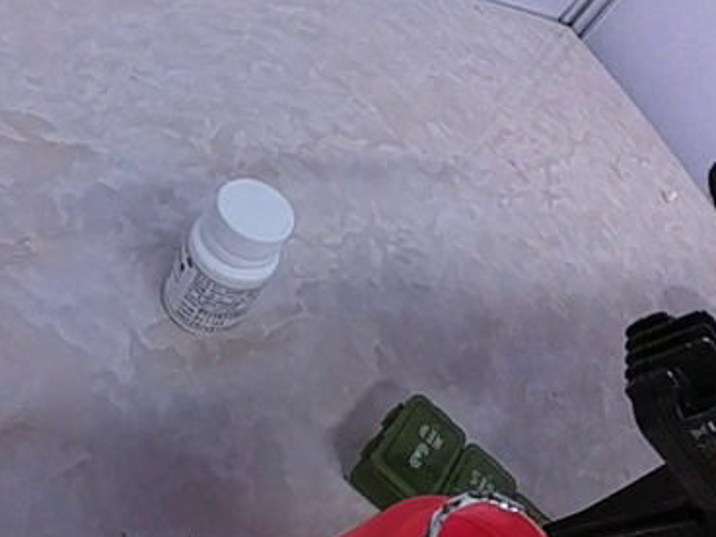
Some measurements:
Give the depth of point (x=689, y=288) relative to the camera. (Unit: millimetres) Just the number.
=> 522
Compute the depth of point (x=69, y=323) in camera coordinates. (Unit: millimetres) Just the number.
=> 234
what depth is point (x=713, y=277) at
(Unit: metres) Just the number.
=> 0.563
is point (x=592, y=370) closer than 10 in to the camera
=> no
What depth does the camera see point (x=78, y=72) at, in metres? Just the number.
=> 0.313
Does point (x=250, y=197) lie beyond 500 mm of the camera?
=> no
